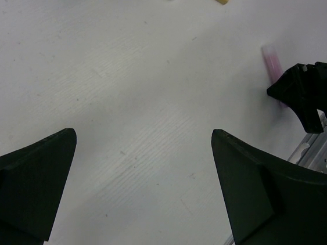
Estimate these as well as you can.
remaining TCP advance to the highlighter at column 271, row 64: 235mm
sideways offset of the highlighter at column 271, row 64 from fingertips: right by 220mm
